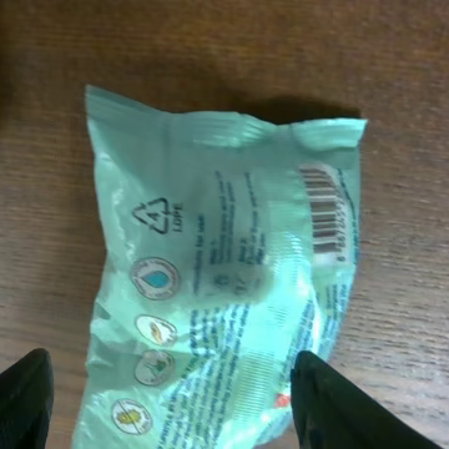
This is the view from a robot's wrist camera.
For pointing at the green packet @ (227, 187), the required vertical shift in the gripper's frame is up.
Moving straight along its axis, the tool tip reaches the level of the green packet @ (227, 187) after 24 millimeters.
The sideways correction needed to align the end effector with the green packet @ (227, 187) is 14 millimeters to the right.
